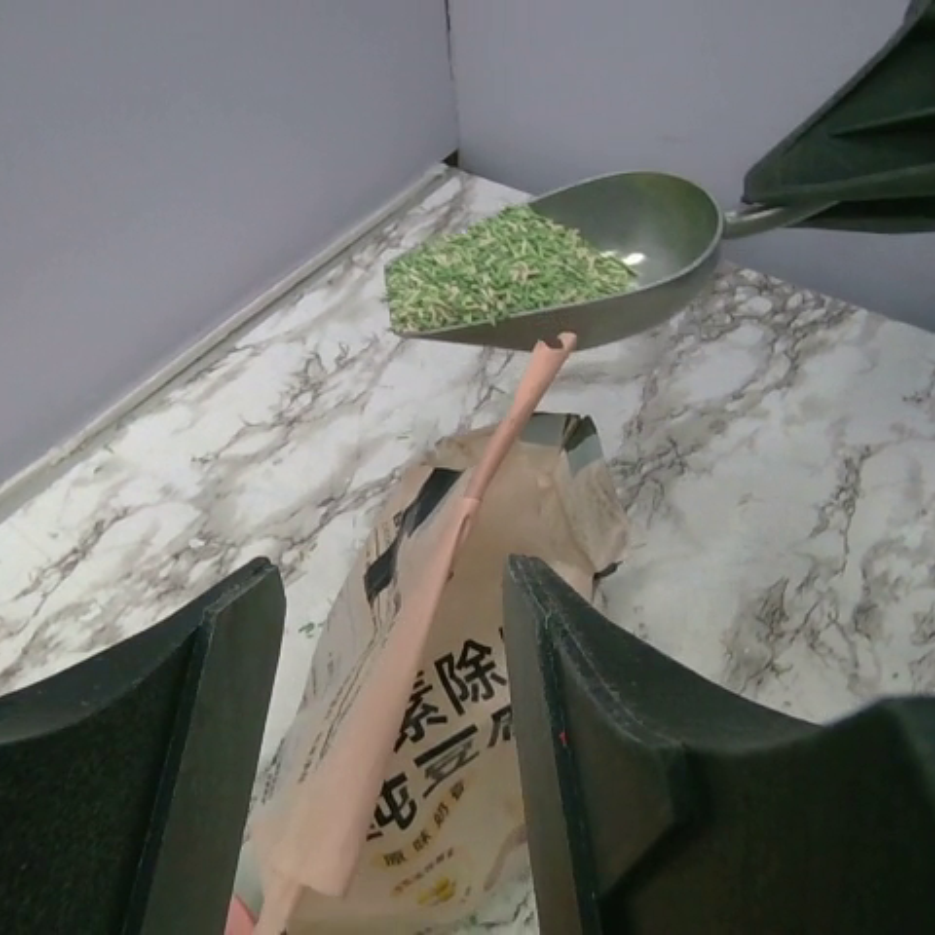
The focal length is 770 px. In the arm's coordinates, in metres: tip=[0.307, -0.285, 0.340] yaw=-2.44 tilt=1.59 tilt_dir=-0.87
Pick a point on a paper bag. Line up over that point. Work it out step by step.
Paper bag: pixel (441, 838)
Going straight down, the gripper lands at: (453, 853)
Error right in the picture ~ -0.005 m
Error up in the picture ~ 0.004 m
Picture right, in the arm's axes = (cos(yaw), sin(yaw)) = (cos(-2.44), sin(-2.44)) = (-0.764, -0.645)
Picture up, in the arm's axes = (-sin(yaw), cos(yaw)) = (0.645, -0.764)
Move = error right * picture right + error up * picture up = -0.005 * (-0.764, -0.645) + 0.004 * (0.645, -0.764) = (0.006, 0.000) m
Goal = tip + move = (0.307, -0.285) + (0.006, 0.000) = (0.313, -0.285) m
Length of the move = sqrt(0.006**2 + 0.000**2) = 0.006 m
Lined up before the move (within 0.02 m)? 0.006 < 0.02, so yes
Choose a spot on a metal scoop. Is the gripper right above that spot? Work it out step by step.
Metal scoop: pixel (657, 223)
Going straight down, the gripper lands at: (453, 853)
Error right in the picture ~ 0.102 m
Error up in the picture ~ 0.209 m
Picture right, in the arm's axes = (cos(yaw), sin(yaw)) = (cos(-2.44), sin(-2.44)) = (-0.764, -0.645)
Picture up, in the arm's axes = (-sin(yaw), cos(yaw)) = (0.645, -0.764)
Move = error right * picture right + error up * picture up = 0.102 * (-0.764, -0.645) + 0.209 * (0.645, -0.764) = (0.057, -0.225) m
Goal = tip + move = (0.307, -0.285) + (0.057, -0.225) = (0.364, -0.510) m
Length of the move = sqrt(0.057**2 + (-0.225)**2) = 0.232 m
Lined up (within 0.02 m)? 0.232 >= 0.02, so no
